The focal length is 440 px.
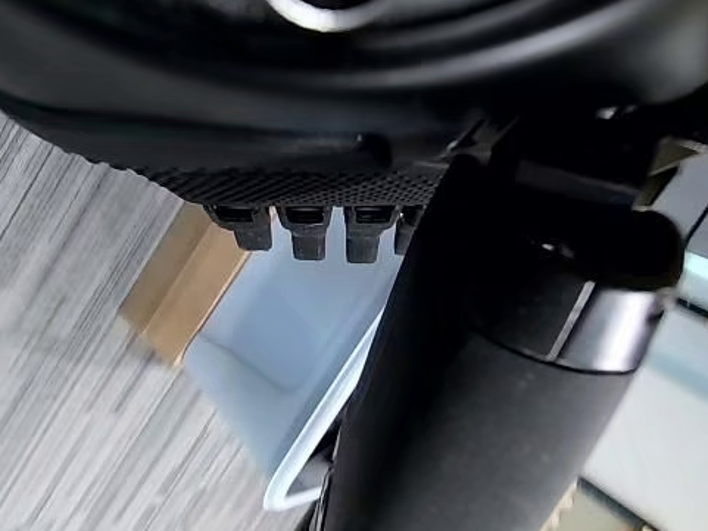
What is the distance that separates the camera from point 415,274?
6.4 centimetres

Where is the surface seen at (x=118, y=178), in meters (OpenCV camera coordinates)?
(-0.334, -0.121, 0.639)

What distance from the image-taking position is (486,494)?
2.48 inches

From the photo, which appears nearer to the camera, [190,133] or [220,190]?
[190,133]

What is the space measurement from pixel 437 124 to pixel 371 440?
0.047 m

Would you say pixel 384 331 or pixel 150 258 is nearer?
pixel 384 331

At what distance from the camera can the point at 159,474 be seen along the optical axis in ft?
3.704

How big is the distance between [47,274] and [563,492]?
73.4 cm

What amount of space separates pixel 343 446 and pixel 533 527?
32mm

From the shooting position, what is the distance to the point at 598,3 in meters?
0.047

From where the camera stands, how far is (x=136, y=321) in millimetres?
748

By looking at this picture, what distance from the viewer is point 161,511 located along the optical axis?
48.57 inches

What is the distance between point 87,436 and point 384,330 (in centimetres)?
101.4

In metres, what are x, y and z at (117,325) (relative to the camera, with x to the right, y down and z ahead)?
(-0.417, 0.109, 0.776)

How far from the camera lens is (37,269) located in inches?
24.31

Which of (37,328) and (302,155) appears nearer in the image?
(302,155)

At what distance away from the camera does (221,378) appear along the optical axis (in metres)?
0.651
